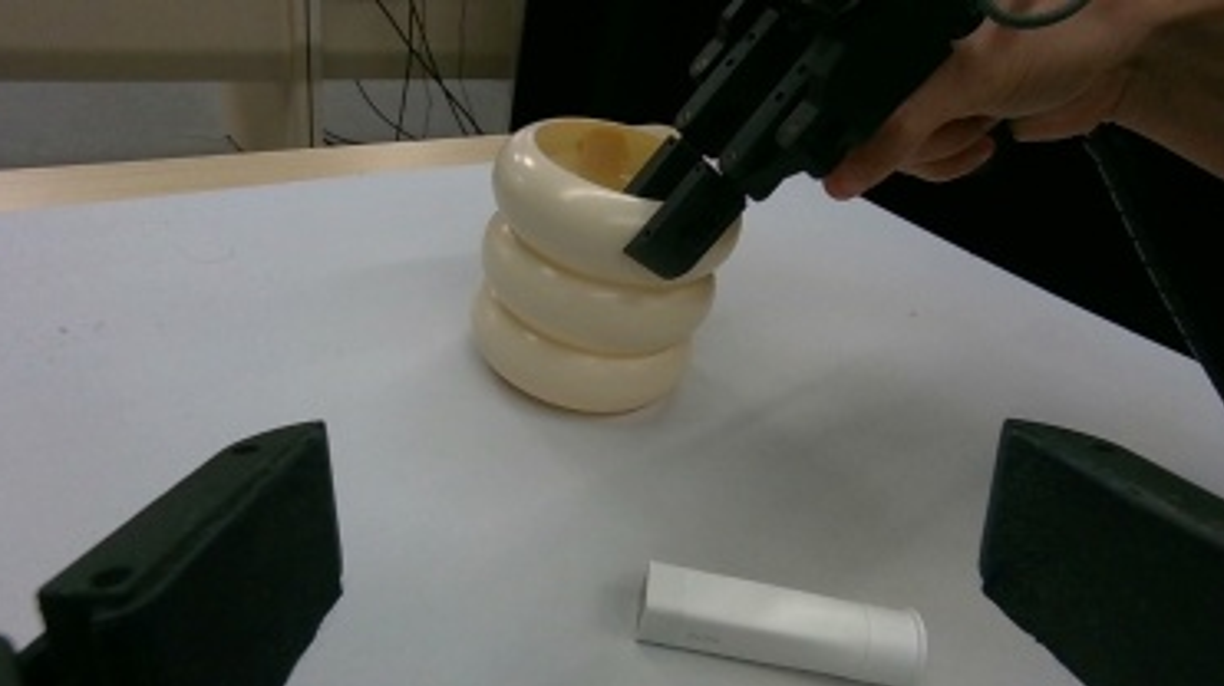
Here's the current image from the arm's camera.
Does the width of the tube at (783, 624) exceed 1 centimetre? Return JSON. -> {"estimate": true}
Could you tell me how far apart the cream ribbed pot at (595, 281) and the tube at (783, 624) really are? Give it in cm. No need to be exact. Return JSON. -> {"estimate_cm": 14}
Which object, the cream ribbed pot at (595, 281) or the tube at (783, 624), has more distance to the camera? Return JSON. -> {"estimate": "cream ribbed pot"}
